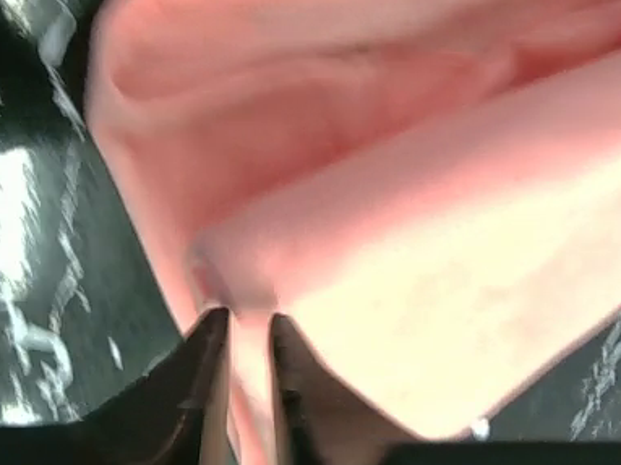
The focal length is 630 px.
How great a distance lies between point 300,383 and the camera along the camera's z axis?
9.3 centimetres

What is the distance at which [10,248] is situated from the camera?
182 millimetres

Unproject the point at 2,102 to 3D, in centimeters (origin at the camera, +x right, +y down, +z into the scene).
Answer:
(-8.2, -3.5, 16.2)

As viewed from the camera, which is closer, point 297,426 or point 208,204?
point 297,426

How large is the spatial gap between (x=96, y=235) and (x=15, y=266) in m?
0.03

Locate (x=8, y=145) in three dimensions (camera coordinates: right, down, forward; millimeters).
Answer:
(-83, -24, 168)

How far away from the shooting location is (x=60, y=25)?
161 mm

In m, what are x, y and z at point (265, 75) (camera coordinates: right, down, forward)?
(-0.014, -0.047, 0.191)

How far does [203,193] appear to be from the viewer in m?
0.19

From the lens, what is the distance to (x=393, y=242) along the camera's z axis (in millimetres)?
174

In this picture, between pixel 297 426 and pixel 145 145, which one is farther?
pixel 145 145

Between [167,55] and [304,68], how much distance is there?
43mm

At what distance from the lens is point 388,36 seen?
0.21 m

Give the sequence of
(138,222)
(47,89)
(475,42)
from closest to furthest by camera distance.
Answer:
(47,89)
(138,222)
(475,42)

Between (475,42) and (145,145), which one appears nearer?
(145,145)

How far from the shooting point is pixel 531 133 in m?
0.19

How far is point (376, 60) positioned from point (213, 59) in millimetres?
56

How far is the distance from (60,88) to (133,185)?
34mm

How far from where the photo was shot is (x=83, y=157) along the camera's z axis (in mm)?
181

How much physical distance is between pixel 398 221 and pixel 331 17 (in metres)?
0.07

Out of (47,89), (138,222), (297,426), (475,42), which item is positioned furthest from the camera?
(475,42)

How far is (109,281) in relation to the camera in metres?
0.21

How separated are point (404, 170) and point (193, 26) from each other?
0.234 feet
